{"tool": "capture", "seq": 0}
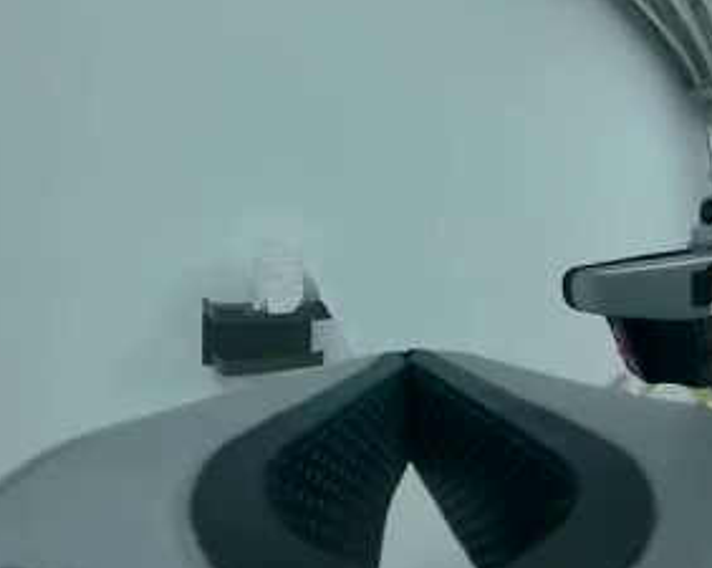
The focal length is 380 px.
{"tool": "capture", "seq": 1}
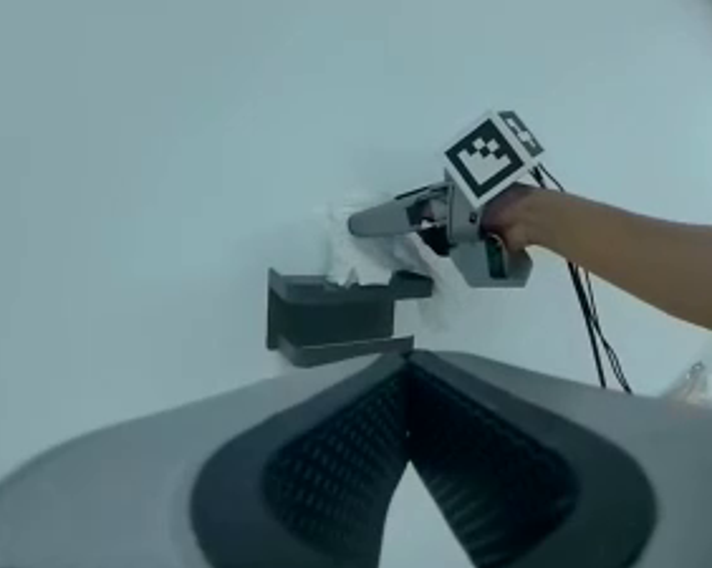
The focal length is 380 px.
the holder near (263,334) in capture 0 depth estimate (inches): 21
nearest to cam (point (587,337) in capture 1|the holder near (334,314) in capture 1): holder near (334,314) in capture 1
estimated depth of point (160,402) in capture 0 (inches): 20
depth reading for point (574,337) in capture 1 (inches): 28
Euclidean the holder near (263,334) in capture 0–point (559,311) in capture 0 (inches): 34
